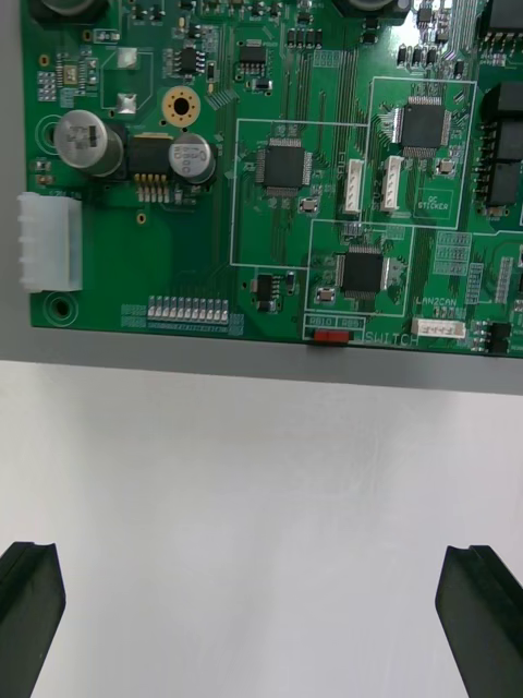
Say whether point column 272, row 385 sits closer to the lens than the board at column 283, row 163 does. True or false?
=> false
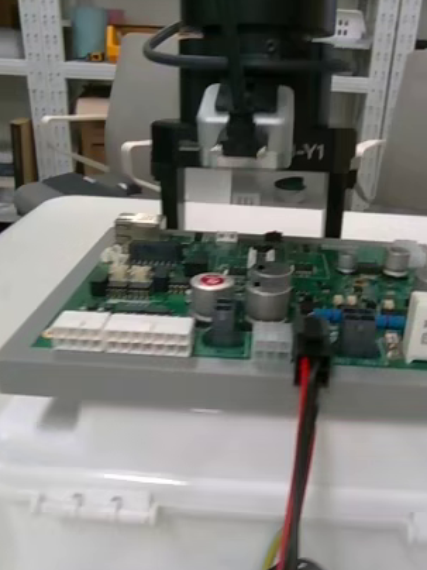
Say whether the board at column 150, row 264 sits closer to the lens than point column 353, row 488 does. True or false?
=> false
